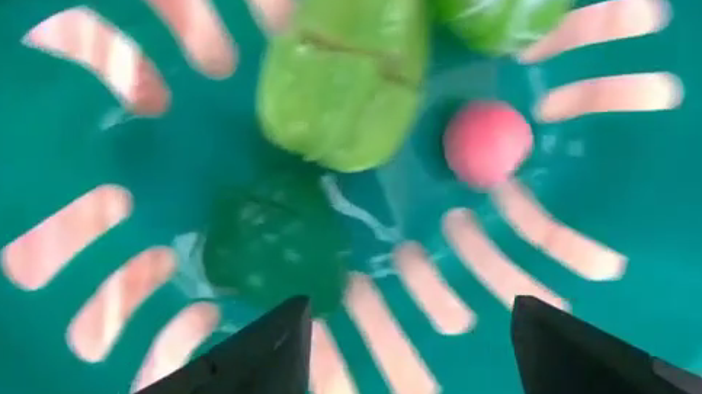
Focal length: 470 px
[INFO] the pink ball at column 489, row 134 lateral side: Right.
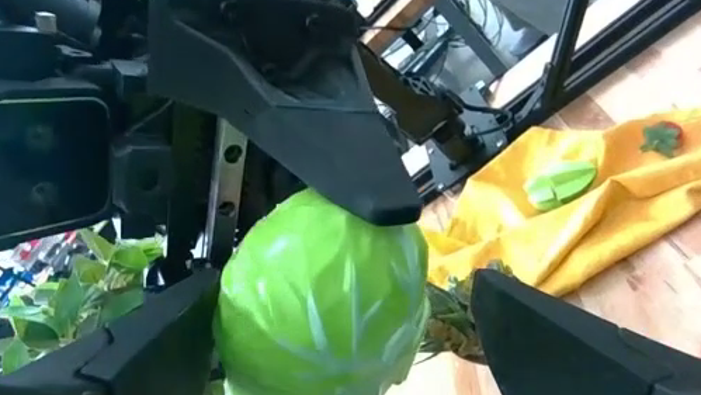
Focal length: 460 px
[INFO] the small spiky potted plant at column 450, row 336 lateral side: Right.
